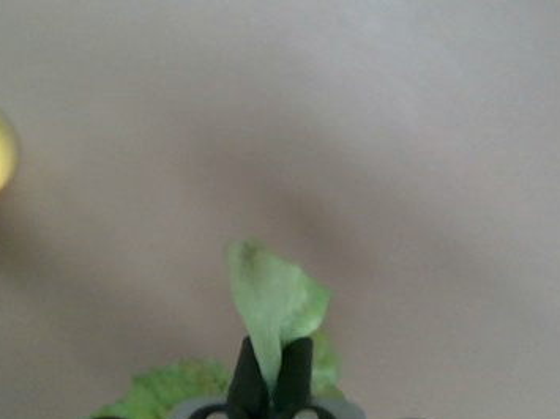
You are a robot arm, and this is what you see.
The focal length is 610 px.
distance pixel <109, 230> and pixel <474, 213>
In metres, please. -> 0.205
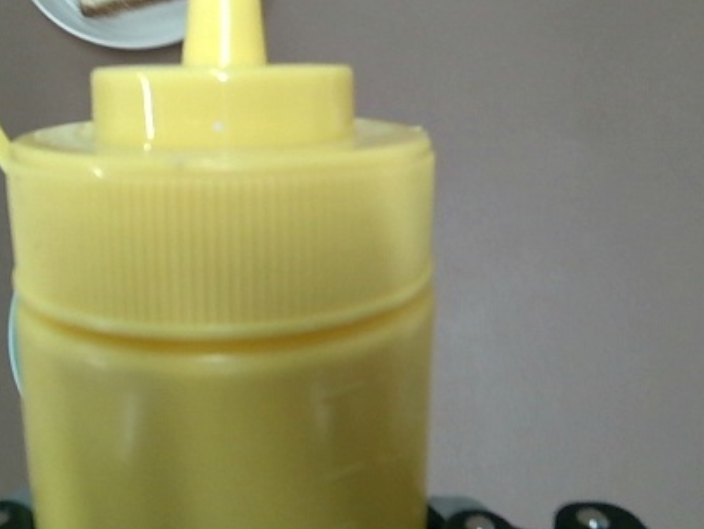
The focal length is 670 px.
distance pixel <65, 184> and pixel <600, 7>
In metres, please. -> 0.481
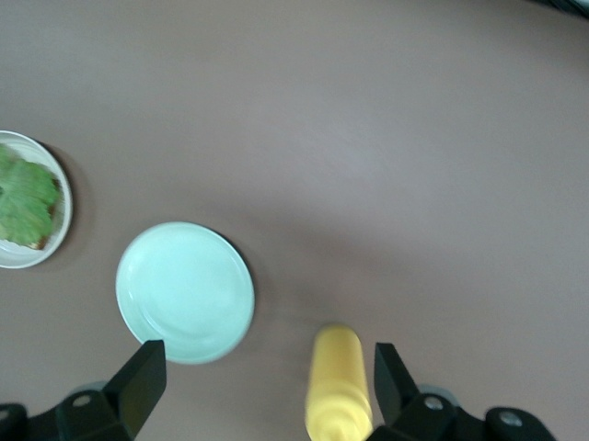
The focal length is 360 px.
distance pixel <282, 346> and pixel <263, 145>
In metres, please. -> 0.283
